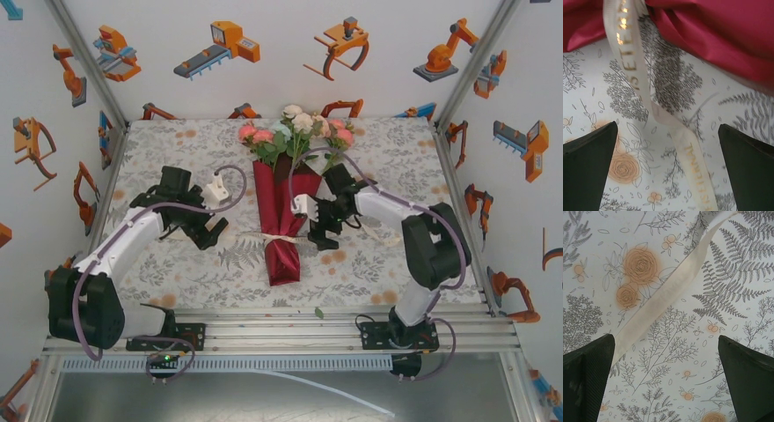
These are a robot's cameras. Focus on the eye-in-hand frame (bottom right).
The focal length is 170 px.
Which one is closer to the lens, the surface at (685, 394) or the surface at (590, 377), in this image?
the surface at (590, 377)
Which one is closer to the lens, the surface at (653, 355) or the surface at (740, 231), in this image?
the surface at (740, 231)
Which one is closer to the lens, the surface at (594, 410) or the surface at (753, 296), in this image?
the surface at (594, 410)
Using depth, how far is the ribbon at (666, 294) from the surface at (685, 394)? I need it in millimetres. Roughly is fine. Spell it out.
one hundred sixty millimetres
